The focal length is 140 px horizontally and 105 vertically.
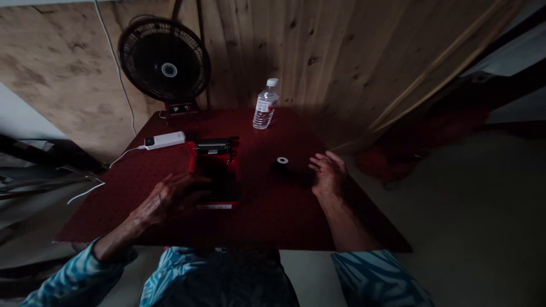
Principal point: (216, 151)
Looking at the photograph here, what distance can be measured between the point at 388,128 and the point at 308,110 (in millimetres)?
792

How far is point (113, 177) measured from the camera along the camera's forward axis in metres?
0.41

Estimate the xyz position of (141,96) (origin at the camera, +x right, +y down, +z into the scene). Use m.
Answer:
(-0.454, -0.441, 0.825)

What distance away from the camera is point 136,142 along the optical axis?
549 mm

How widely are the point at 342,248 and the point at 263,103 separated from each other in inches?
19.88

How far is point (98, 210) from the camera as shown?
341mm

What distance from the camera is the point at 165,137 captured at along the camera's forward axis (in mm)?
512

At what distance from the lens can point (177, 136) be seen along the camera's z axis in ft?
1.69

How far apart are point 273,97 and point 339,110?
30.78 inches

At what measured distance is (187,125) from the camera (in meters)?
0.62

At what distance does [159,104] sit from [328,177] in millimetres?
958

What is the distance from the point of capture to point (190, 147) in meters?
0.30

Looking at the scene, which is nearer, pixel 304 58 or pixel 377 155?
pixel 304 58

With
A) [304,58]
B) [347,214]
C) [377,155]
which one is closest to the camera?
[347,214]

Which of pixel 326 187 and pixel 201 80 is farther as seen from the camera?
pixel 201 80

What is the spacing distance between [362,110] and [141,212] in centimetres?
139.6

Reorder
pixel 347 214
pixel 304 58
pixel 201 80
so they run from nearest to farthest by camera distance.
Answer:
pixel 347 214
pixel 201 80
pixel 304 58

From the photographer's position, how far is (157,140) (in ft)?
1.65

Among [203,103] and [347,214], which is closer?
[347,214]

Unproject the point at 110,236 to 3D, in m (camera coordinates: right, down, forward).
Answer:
(-0.168, 0.175, 0.215)

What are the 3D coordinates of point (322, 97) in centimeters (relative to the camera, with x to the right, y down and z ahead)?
(64.1, -44.1, 83.2)

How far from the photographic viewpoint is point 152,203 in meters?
0.21

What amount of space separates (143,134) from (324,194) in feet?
2.16
